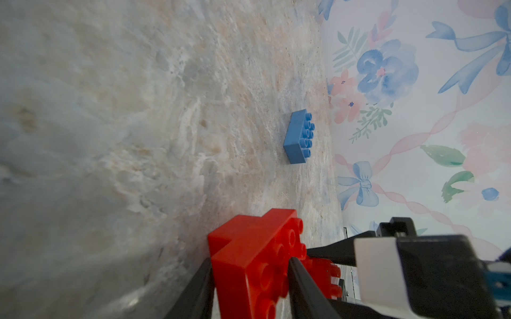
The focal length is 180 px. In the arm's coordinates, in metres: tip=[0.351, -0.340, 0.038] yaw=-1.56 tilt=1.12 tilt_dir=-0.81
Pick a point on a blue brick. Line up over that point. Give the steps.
Blue brick: at (300, 135)
Where the gripper would land: (251, 263)
Gap right in the picture ≈ 0.112 m
Gap up in the picture ≈ 0.100 m
Picture right, in the arm's axes = (cos(yaw), sin(yaw)) = (cos(-1.56), sin(-1.56)) = (0.011, -1.000)
Picture up, in the arm's axes = (-sin(yaw), cos(yaw)) = (1.000, 0.011)
Move = gap right × picture right + gap up × picture up = 0.112 × (0.011, -1.000) + 0.100 × (1.000, 0.011) = (0.101, -0.111) m
New position = tip + move = (0.351, -0.340) + (0.101, -0.111) = (0.452, -0.451) m
Length of the move = √(0.101² + (-0.111)²) = 0.150 m
Lined up before the move (within 0.02 m)? 0.150 ≥ 0.02, so no
